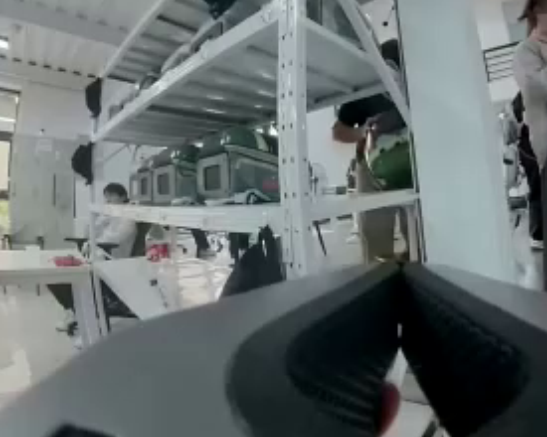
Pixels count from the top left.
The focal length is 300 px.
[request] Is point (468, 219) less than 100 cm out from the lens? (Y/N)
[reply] Y
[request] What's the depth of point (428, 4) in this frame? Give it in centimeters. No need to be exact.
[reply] That's 65 cm.
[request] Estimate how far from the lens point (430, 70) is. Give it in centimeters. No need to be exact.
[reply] Looks like 69 cm.
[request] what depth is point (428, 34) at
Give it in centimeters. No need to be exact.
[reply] Roughly 67 cm.
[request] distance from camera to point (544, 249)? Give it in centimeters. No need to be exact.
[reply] Around 86 cm.
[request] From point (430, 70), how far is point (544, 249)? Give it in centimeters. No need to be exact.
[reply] Close to 84 cm.
